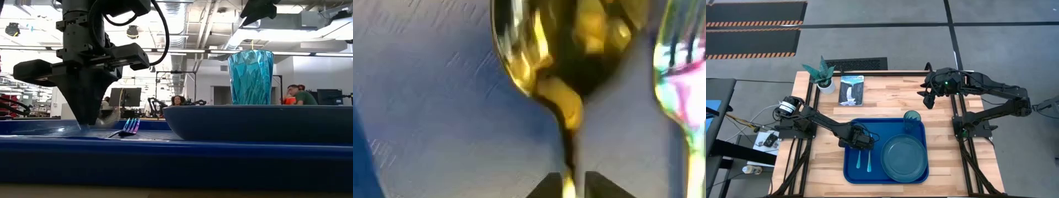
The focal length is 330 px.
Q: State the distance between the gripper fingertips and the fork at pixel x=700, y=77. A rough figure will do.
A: 6 cm
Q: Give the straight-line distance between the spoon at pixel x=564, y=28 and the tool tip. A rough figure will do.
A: 5 cm
